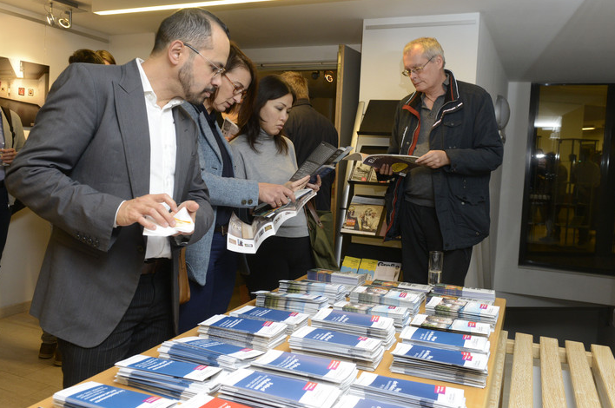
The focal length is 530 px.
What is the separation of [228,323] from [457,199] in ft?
6.14

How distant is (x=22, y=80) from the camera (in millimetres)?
4762

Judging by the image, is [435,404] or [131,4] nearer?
[435,404]

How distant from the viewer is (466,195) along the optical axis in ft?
9.79

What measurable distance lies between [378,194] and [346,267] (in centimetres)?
69

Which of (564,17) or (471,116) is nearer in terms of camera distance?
(471,116)

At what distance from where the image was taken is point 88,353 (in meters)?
1.46

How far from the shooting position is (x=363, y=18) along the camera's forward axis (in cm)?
466

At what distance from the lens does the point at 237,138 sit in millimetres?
2560

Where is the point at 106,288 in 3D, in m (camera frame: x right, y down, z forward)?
(-0.56, 0.24, 1.47)

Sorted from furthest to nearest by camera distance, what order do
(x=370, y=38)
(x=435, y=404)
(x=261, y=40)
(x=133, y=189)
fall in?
1. (x=261, y=40)
2. (x=370, y=38)
3. (x=133, y=189)
4. (x=435, y=404)

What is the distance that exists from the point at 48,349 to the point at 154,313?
2573 mm

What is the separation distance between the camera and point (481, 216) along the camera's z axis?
3012 mm

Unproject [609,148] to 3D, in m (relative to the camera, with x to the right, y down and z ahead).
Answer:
(4.18, -0.78, 7.34)

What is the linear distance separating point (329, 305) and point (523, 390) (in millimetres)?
661

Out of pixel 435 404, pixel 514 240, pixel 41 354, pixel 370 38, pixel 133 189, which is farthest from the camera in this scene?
pixel 514 240

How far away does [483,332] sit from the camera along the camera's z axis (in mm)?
1537

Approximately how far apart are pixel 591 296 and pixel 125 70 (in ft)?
24.7

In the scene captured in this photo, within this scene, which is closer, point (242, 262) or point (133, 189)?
point (133, 189)

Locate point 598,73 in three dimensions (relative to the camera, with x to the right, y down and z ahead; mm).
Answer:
(3574, -1604, 6498)

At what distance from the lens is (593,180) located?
7.47 metres

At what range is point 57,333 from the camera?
1.43 metres

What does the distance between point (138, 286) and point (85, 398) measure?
59 centimetres
